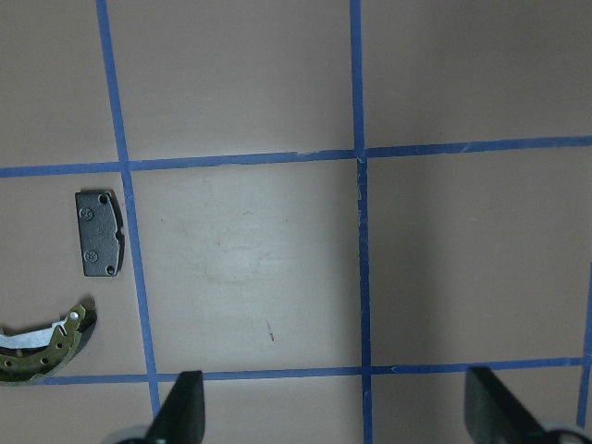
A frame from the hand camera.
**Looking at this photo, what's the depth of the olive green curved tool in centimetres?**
That's 46.4 centimeters.

